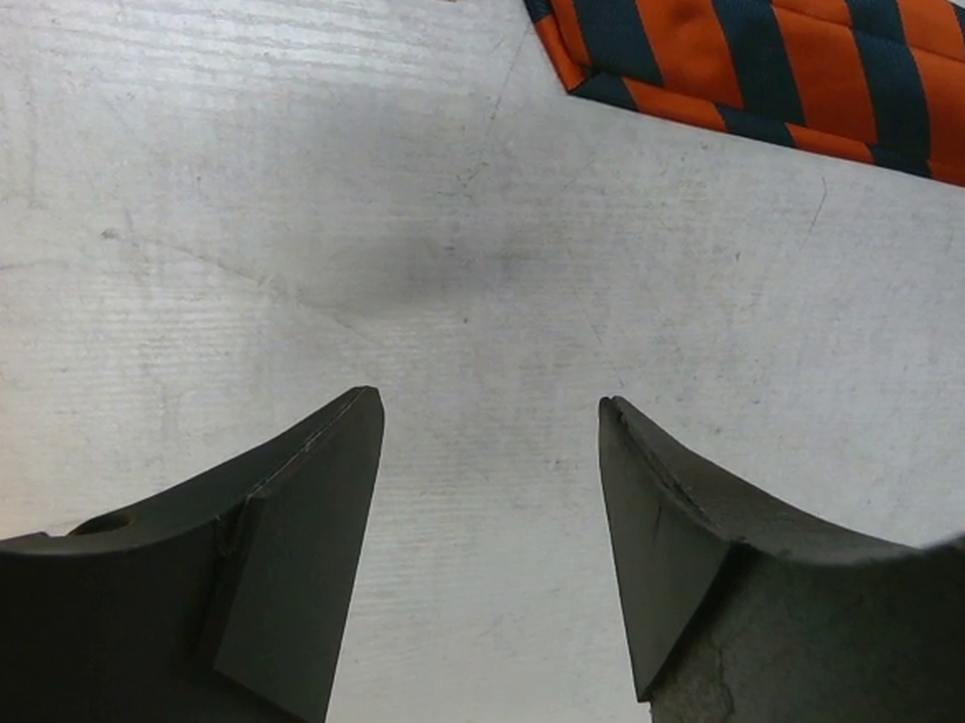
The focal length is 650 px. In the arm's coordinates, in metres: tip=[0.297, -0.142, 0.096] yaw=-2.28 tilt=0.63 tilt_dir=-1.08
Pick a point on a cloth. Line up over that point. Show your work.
Cloth: pixel (762, 35)
Where the gripper would land: (438, 313)
Gap right in the image ≈ 0.106 m
Gap up in the image ≈ 0.091 m
Image right, in the arm's axes = (cos(yaw), sin(yaw)) = (cos(-2.28), sin(-2.28)) = (-0.651, -0.759)
Image up, in the arm's axes = (-sin(yaw), cos(yaw)) = (0.759, -0.651)
Move = gap right × image right + gap up × image up = 0.106 × (-0.651, -0.759) + 0.091 × (0.759, -0.651) = (0.000, -0.140) m
New position = tip + move = (0.297, -0.142) + (0.000, -0.140) = (0.297, -0.282) m
Length of the move = √(0.000² + (-0.140)²) = 0.140 m
Lined up already (within 0.02 m)? 0.140 ≥ 0.02, so no
